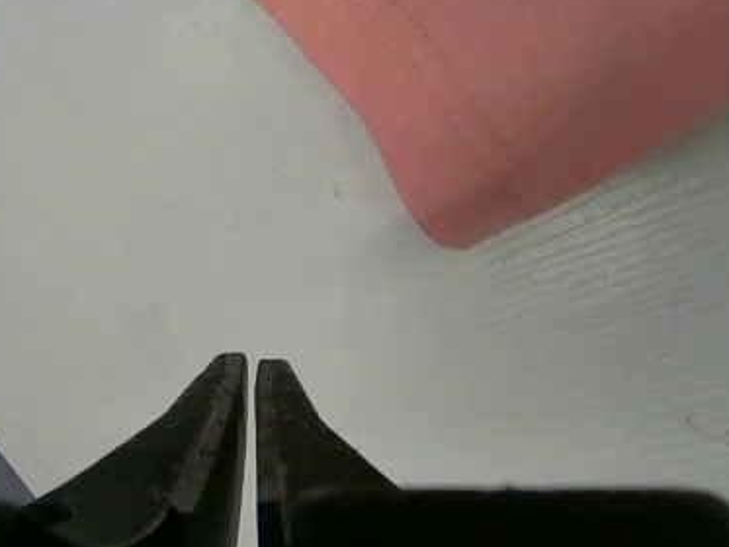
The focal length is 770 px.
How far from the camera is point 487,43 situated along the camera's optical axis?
17.7 centimetres

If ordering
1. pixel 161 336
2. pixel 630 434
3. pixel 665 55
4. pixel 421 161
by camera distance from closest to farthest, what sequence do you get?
1. pixel 665 55
2. pixel 421 161
3. pixel 630 434
4. pixel 161 336

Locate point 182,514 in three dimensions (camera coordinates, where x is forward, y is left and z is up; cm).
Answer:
(7.0, 1.7, -2.3)

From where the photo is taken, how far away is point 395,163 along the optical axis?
19.3 centimetres

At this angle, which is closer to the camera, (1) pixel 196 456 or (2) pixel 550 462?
(1) pixel 196 456

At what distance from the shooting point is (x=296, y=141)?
20.9 cm

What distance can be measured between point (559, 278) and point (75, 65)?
0.152m

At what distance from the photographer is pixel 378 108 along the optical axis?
0.631ft

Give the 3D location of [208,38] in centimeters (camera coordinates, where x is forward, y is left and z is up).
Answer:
(20.4, 4.2, 6.4)

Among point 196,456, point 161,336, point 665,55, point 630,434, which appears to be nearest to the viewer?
point 196,456

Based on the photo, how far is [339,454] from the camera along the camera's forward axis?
94 millimetres

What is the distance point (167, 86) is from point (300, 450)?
0.495 ft

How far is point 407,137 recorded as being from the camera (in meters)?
0.190

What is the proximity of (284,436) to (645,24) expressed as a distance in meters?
0.120

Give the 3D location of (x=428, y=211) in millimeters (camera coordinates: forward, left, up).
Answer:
(191, -15, 15)

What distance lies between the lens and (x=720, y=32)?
16.2 centimetres

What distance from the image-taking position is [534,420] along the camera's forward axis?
0.732ft

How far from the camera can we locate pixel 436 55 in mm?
182

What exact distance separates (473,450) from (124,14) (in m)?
0.163

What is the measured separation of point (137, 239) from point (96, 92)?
0.159ft

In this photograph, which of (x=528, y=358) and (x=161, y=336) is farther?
(x=161, y=336)
